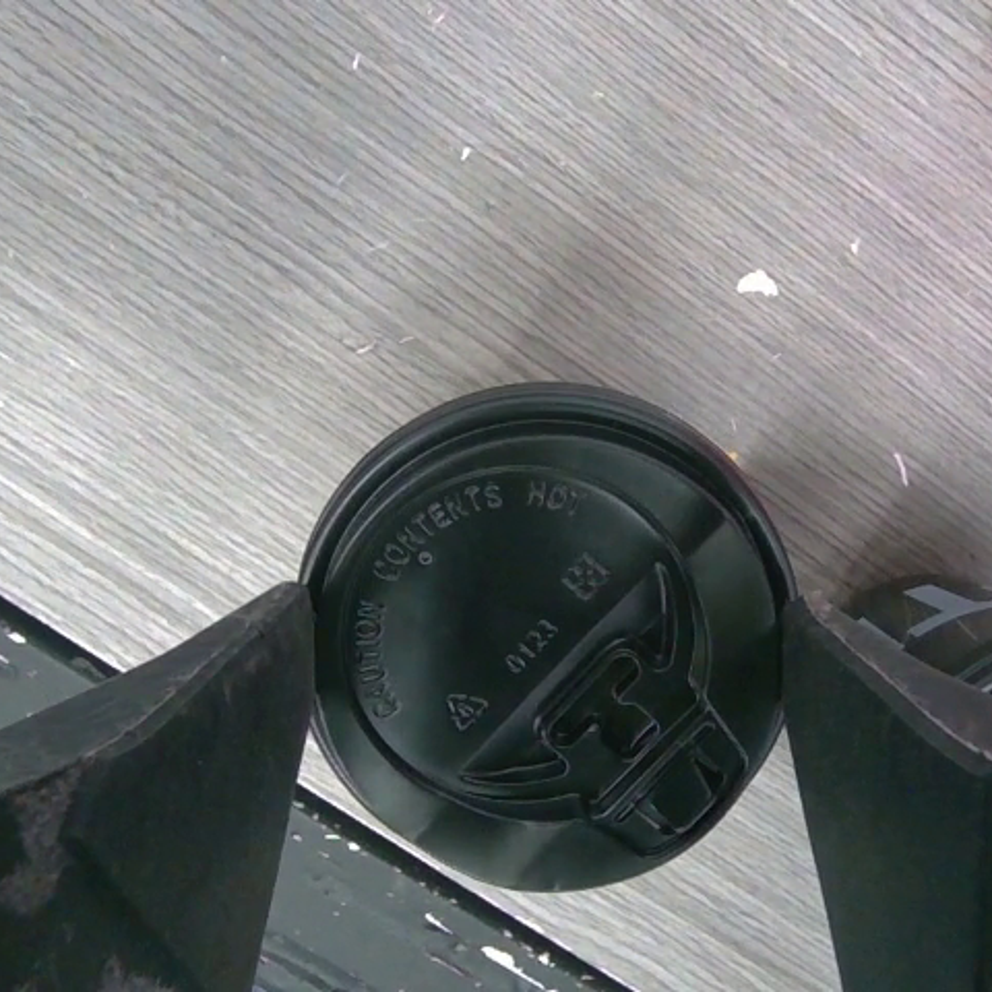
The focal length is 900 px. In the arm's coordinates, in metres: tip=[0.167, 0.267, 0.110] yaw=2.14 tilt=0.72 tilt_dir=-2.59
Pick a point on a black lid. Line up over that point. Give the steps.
Black lid: pixel (548, 567)
Where the gripper would land: (547, 615)
Offset right in the picture ≈ 0.000 m
Offset up in the picture ≈ 0.009 m
Picture right, in the arm's axes = (cos(yaw), sin(yaw)) = (cos(2.14), sin(2.14)) = (-0.539, 0.842)
Picture up, in the arm's axes = (-sin(yaw), cos(yaw)) = (-0.842, -0.539)
Move = offset right * picture right + offset up * picture up = 0.000 * (-0.539, 0.842) + 0.009 * (-0.842, -0.539) = (-0.008, -0.005) m
New position = tip + move = (0.167, 0.267) + (-0.008, -0.005) = (0.159, 0.262) m
Length of the move = sqrt((-0.008)^2 + (-0.005)^2) = 0.009 m
Already lined up (within 0.02 m)? 0.009 < 0.02, so yes
